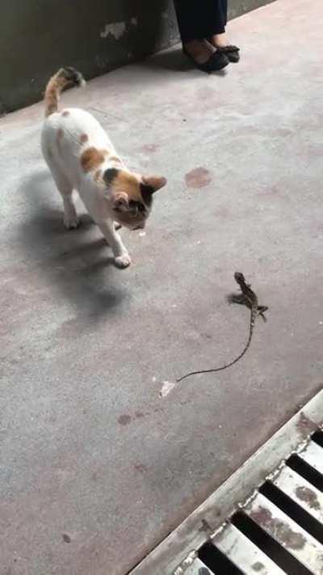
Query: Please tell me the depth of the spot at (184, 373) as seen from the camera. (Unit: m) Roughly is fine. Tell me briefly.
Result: About 1.9 m from the camera.
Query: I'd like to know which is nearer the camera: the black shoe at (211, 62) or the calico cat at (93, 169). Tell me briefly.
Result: Should be the calico cat.
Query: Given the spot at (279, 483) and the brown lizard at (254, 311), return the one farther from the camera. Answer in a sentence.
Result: The brown lizard at (254, 311) is deeper.
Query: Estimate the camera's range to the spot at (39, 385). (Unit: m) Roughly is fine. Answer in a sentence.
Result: I'd say 1.9 m.
